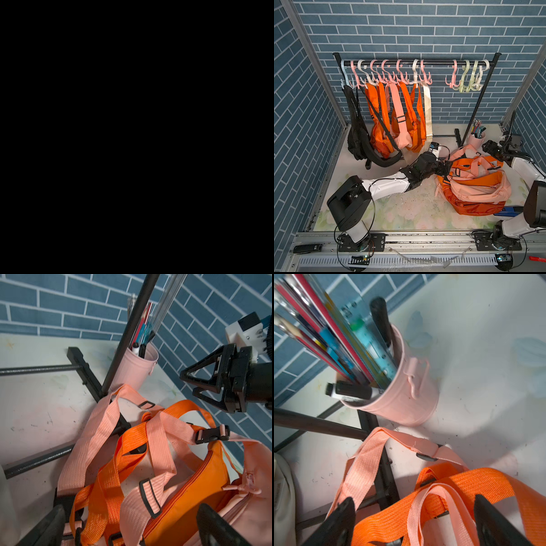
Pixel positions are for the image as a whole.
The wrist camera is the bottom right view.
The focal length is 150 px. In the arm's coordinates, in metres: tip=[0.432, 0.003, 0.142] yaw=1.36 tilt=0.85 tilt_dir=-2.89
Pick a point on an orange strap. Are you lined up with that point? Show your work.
Orange strap: pixel (461, 481)
Where the gripper would land if lowered straight down: (446, 484)
Gap right in the picture ≈ 0.016 m
Gap up in the picture ≈ 0.005 m
Picture right, in the arm's axes = (cos(yaw), sin(yaw)) = (cos(1.36), sin(1.36)) = (0.209, 0.978)
Picture up, in the arm's axes = (-sin(yaw), cos(yaw)) = (-0.978, 0.209)
Move = gap right × picture right + gap up × picture up = 0.016 × (0.209, 0.978) + 0.005 × (-0.978, 0.209) = (-0.002, 0.017) m
Goal = tip + move = (0.432, 0.003) + (-0.002, 0.017) = (0.430, 0.020) m
Distance to move = √((-0.002)² + 0.017²) = 0.017 m
Lined up (within 0.02 m)? 0.017 < 0.02, so yes
